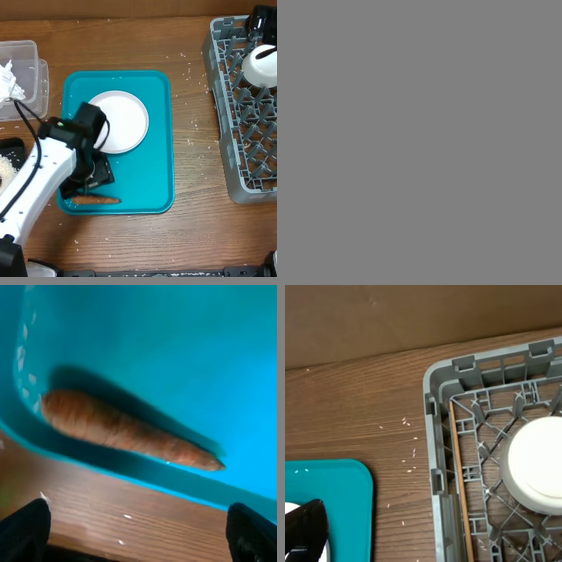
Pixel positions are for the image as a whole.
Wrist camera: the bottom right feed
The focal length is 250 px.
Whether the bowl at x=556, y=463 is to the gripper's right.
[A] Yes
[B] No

[A] Yes

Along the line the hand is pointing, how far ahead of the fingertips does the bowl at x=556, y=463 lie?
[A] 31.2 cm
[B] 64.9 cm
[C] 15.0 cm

[C] 15.0 cm

